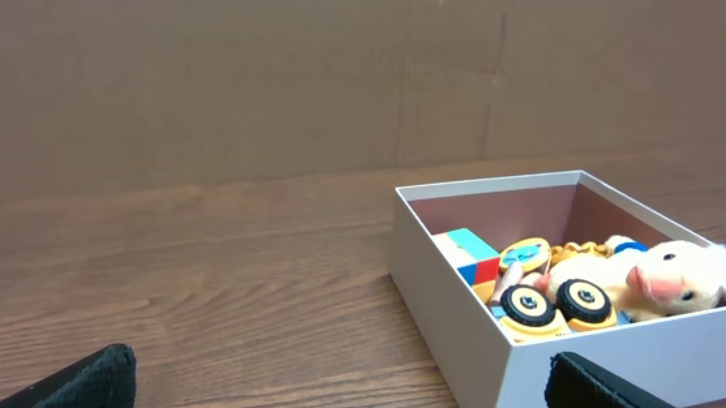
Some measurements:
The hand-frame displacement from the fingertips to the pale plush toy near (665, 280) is 8.1 in right, 3.2 in down and 6.0 in forward.
